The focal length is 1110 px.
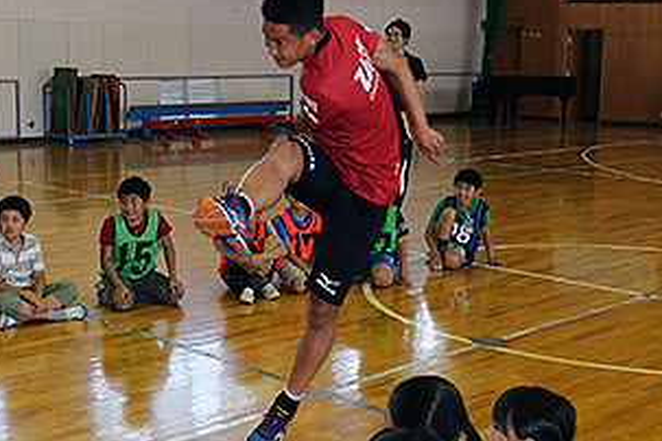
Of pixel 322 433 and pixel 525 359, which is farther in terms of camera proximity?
pixel 525 359

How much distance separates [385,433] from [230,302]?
4.61 metres

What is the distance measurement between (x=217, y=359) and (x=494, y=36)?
18.7 meters

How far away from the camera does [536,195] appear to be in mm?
11451

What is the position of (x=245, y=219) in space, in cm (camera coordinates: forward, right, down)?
(397, -31, 0)

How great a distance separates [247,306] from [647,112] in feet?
53.8

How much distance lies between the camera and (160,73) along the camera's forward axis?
1741cm

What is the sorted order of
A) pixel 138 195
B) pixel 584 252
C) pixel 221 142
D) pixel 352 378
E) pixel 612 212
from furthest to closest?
pixel 221 142, pixel 612 212, pixel 584 252, pixel 138 195, pixel 352 378

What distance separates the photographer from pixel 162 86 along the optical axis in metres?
17.5

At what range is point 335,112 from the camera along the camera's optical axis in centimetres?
399

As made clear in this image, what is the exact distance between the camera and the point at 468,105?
77.5 ft

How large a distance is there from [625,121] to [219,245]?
16.9 metres

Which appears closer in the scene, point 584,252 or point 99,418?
point 99,418

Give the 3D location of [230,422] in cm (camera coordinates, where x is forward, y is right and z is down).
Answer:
(449, -41, 82)

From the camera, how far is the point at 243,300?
6.65 metres

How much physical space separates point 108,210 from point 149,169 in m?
3.06

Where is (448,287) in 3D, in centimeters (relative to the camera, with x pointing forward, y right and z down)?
(717, 74, 43)

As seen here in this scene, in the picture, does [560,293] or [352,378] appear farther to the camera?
[560,293]

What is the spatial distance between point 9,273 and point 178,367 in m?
1.35

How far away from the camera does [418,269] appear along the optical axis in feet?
25.4

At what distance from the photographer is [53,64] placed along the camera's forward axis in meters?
15.9

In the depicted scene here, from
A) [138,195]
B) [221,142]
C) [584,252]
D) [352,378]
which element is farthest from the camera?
[221,142]

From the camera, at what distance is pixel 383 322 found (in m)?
6.25
